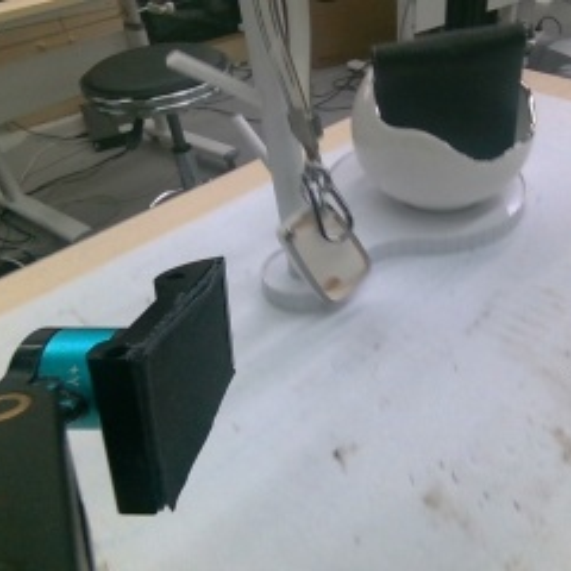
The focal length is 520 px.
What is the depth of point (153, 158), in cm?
192.7
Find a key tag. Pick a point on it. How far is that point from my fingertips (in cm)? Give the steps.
Where the fingertips would meet: at (403, 319), depth ≈ 11.4 cm
Key tag: at (329, 260), depth ≈ 32.5 cm
Ahead = object depth - fingertip depth = 32.5 - 11.4 = 21.1 cm
Right of the fingertips ≈ -2.9 cm
Down from the fingertips ≈ -2.3 cm
Straight-line distance = √(ahead² + right² + down²) = √(21.1² + (-2.9)² + (-2.3)²) = 21.4 cm
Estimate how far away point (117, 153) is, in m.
1.972
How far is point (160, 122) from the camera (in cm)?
190.4
